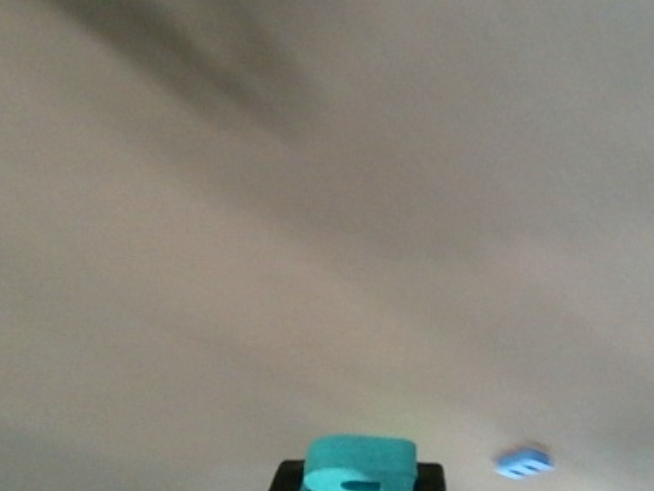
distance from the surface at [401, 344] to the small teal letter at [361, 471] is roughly 8 inches
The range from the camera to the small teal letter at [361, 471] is 5 inches.
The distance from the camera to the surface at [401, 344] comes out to 13 inches.
